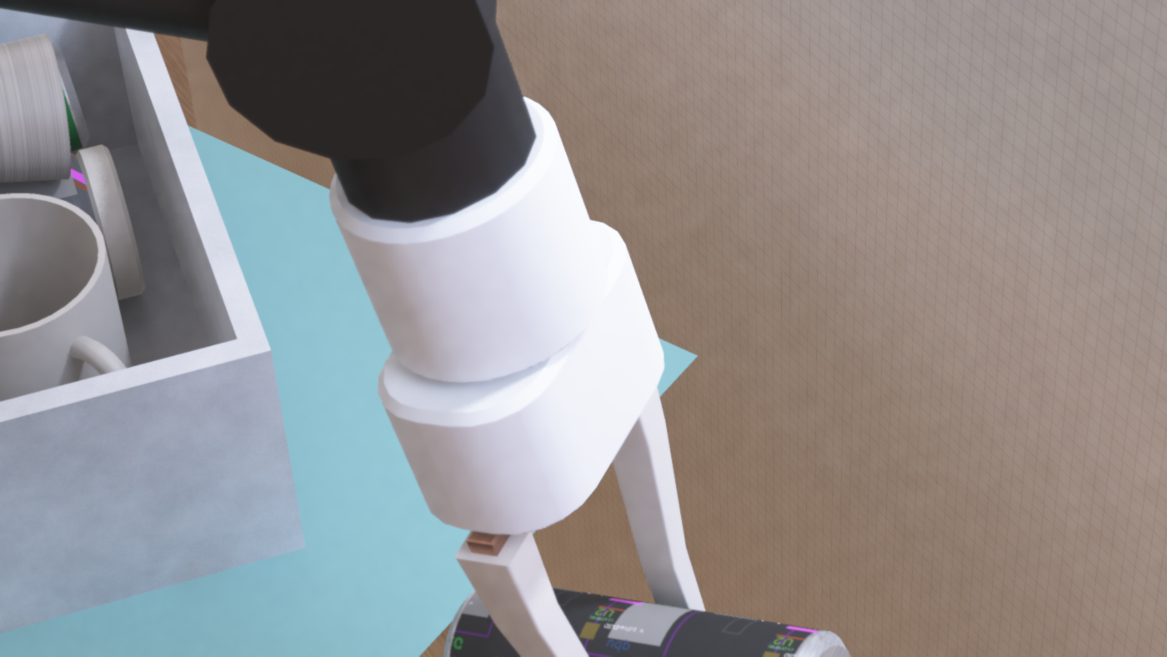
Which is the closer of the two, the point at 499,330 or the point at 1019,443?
the point at 499,330

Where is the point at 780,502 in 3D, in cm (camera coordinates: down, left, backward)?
(10.1, -11.4, -167.0)

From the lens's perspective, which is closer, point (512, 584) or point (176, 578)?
point (512, 584)

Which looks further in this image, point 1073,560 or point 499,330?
point 1073,560

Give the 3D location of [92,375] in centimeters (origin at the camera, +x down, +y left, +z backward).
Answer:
(2.0, 20.8, -121.9)

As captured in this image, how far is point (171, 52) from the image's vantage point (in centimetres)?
292.8

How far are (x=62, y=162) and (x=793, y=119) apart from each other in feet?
1.26

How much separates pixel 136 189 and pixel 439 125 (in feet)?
2.19

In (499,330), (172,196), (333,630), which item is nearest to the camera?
(499,330)

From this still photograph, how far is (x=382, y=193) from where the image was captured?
0.80 m

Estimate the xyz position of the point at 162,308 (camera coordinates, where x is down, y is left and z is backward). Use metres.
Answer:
(-0.009, 0.198, -1.352)

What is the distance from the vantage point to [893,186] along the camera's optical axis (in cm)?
139.1

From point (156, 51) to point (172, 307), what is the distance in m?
0.12

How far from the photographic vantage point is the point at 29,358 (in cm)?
119.1

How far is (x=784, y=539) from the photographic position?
1.69 m

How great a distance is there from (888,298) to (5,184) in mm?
440

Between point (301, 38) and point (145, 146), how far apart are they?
2.150 feet

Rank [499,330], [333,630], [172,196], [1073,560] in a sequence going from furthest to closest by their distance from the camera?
1. [1073,560]
2. [172,196]
3. [333,630]
4. [499,330]

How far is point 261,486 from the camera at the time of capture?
1.21m

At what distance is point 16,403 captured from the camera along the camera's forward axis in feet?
3.76

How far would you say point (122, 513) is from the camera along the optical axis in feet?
3.92

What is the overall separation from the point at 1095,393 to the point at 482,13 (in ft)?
2.05

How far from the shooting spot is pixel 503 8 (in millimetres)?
1731
